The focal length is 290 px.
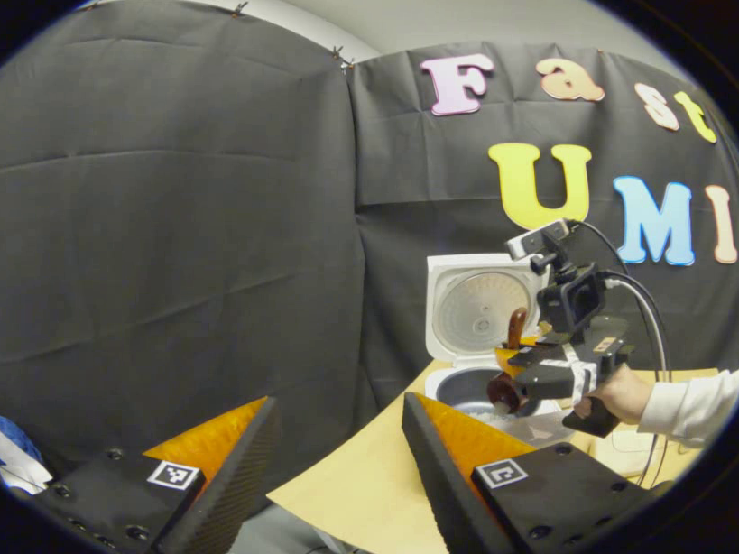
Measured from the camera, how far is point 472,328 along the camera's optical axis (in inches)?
23.27

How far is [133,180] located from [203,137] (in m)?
0.237

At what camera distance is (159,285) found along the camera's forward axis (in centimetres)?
52.7

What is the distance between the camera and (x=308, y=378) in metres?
0.924

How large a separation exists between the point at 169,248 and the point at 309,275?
467 millimetres

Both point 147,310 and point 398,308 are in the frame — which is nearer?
point 147,310

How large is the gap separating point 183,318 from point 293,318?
36.1cm

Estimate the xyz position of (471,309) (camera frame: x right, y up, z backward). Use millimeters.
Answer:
(213, -75, -571)

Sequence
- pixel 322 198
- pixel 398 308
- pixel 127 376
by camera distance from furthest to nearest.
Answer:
pixel 398 308
pixel 322 198
pixel 127 376

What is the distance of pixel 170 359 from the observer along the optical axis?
545mm

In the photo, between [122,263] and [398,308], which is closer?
[122,263]

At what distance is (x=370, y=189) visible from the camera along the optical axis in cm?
111.8

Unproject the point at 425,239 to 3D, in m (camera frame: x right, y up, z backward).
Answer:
(0.208, 0.156, -1.041)

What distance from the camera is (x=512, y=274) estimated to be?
0.524 m

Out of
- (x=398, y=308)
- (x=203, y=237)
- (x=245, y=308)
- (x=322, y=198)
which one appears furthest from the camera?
(x=398, y=308)

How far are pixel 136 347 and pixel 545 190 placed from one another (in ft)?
4.174

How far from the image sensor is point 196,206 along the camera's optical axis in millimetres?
595

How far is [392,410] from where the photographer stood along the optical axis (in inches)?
26.32

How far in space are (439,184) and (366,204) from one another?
311 mm

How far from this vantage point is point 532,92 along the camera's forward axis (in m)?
0.721

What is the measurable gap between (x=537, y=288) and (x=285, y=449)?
0.973 m

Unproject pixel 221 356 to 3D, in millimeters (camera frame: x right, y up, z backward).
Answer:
(-387, -243, -664)

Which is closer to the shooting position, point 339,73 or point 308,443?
point 308,443
